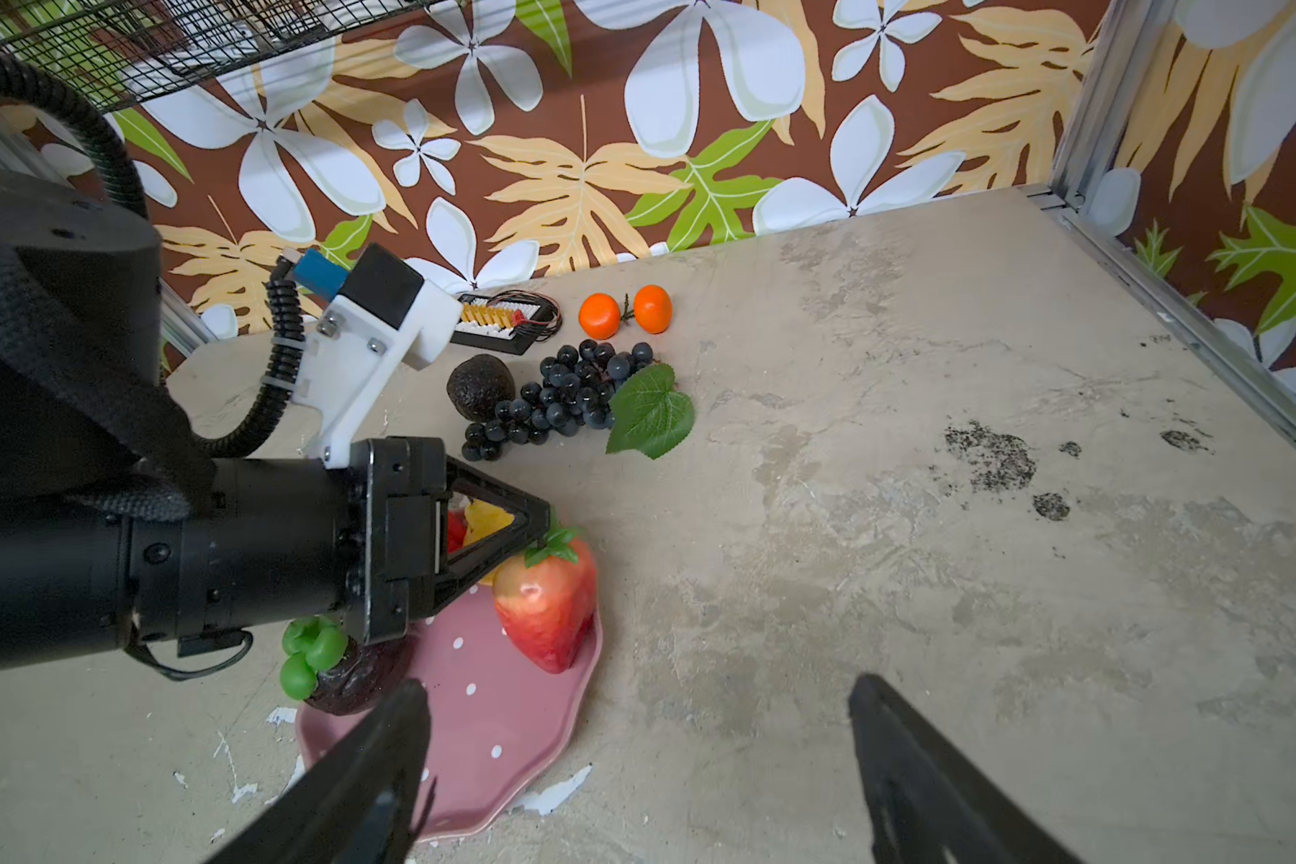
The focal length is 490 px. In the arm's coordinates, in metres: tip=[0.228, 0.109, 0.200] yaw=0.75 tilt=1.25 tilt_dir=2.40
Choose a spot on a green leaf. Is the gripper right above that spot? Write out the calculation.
Green leaf: at (650, 414)
Spot straight below the gripper: (731, 849)
Offset right in the image ≈ -0.028 m
Offset up in the image ≈ 0.252 m
Image right, in the arm's axes = (cos(yaw), sin(yaw)) = (cos(0.75), sin(0.75)) = (0.732, 0.682)
Image up, in the arm's axes = (-sin(yaw), cos(yaw)) = (-0.682, 0.732)
Move = offset right × image right + offset up × image up = -0.028 × (0.732, 0.682) + 0.252 × (-0.682, 0.732) = (-0.192, 0.165) m
Target = tip + move = (0.228, 0.109) + (-0.192, 0.165) = (0.036, 0.274) m
Length of the move = √((-0.192)² + 0.165²) = 0.253 m
Lined up (within 0.02 m)? 0.253 ≥ 0.02, so no
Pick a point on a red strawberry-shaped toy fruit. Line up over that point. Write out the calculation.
Red strawberry-shaped toy fruit: at (547, 605)
Spot straight below the gripper: (731, 849)
Offset right in the image ≈ -0.074 m
Offset up in the image ≈ 0.084 m
Image right, in the arm's axes = (cos(yaw), sin(yaw)) = (cos(0.75), sin(0.75)) = (0.732, 0.682)
Image up, in the arm's axes = (-sin(yaw), cos(yaw)) = (-0.682, 0.732)
Move = offset right × image right + offset up × image up = -0.074 × (0.732, 0.682) + 0.084 × (-0.682, 0.732) = (-0.111, 0.011) m
Target = tip + move = (0.228, 0.109) + (-0.111, 0.011) = (0.117, 0.120) m
Length of the move = √((-0.111)² + 0.011²) = 0.112 m
Lined up before moving (within 0.02 m)? 0.112 ≥ 0.02, so no
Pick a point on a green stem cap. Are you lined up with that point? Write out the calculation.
Green stem cap: at (326, 647)
Spot straight below the gripper: (731, 849)
Offset right in the image ≈ -0.202 m
Offset up in the image ≈ 0.076 m
Image right, in the arm's axes = (cos(yaw), sin(yaw)) = (cos(0.75), sin(0.75)) = (0.732, 0.682)
Image up, in the arm's axes = (-sin(yaw), cos(yaw)) = (-0.682, 0.732)
Move = offset right × image right + offset up × image up = -0.202 × (0.732, 0.682) + 0.076 × (-0.682, 0.732) = (-0.200, -0.082) m
Target = tip + move = (0.228, 0.109) + (-0.200, -0.082) = (0.028, 0.027) m
Length of the move = √((-0.200)² + (-0.082)²) = 0.216 m
Lined up (within 0.02 m)? 0.216 ≥ 0.02, so no
